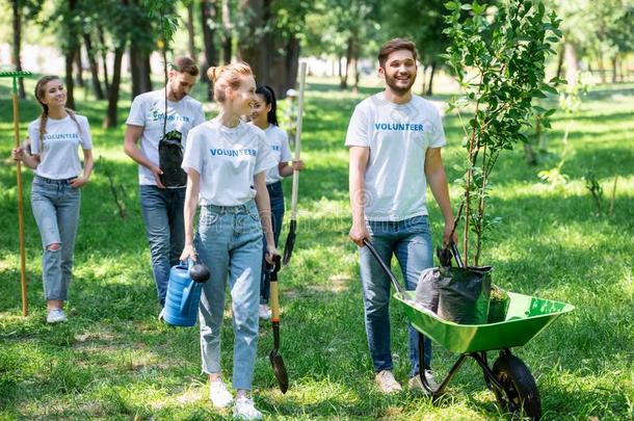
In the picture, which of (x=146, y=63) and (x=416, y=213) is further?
(x=146, y=63)

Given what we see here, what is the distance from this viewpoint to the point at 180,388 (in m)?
5.73

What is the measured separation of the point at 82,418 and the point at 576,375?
2.96 m

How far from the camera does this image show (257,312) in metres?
5.12

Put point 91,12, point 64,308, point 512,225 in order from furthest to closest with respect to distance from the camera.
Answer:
1. point 91,12
2. point 512,225
3. point 64,308

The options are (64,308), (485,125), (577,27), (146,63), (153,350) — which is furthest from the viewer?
(577,27)

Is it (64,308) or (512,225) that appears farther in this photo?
(512,225)

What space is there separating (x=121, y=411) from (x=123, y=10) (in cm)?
1902

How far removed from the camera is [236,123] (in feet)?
17.0

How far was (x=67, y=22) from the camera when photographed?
79.8 feet

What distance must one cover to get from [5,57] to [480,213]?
3200 inches

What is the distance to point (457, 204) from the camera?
5.21m

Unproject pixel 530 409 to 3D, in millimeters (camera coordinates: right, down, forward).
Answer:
(1073, 998, 4566)

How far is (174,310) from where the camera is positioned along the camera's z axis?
5.17m

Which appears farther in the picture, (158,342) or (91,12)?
(91,12)

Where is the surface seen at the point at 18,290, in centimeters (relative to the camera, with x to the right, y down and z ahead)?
(-280, 75, 850)

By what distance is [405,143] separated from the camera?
5254 millimetres

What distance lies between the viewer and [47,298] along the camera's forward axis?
7.47m

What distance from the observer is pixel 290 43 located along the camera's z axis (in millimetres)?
33062

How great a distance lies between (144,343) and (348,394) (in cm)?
202

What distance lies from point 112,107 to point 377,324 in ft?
67.4

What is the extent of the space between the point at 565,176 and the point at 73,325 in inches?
319

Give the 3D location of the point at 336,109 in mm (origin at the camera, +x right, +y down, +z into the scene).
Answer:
(768, -4026, 36281)
